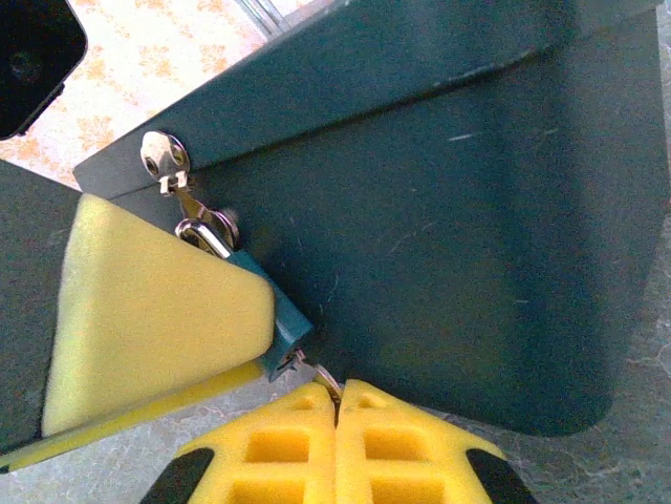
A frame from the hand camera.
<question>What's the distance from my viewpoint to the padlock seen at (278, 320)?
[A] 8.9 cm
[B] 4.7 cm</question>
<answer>A</answer>
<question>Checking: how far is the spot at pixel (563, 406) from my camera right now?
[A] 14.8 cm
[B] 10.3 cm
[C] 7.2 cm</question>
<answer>C</answer>
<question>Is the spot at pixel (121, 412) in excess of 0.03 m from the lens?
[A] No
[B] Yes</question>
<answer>B</answer>
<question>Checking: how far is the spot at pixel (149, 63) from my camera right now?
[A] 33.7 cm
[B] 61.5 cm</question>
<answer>B</answer>
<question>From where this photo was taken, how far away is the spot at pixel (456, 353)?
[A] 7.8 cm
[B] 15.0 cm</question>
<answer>A</answer>
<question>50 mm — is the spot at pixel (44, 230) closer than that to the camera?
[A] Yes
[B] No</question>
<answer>B</answer>
